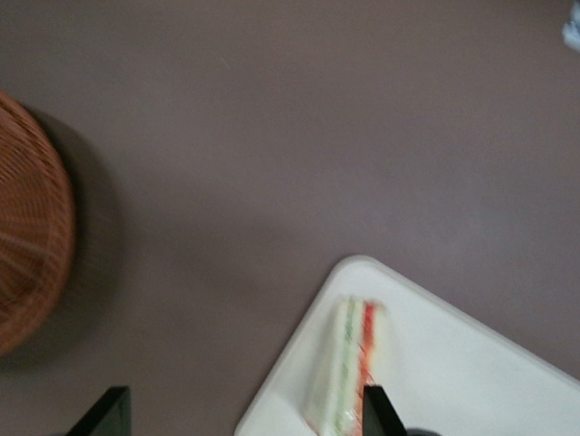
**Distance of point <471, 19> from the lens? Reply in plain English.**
The z-distance from the camera to point <471, 19> is 41.4 centimeters.

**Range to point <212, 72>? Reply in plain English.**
Point <212, 72> lies at roughly 42.8 centimeters from the camera.

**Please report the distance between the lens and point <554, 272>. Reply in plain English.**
From where the picture was taken, point <554, 272> is about 41.4 centimeters away.

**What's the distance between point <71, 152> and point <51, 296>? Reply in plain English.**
The actual distance between point <71, 152> and point <51, 296> is close to 15.0 centimeters.

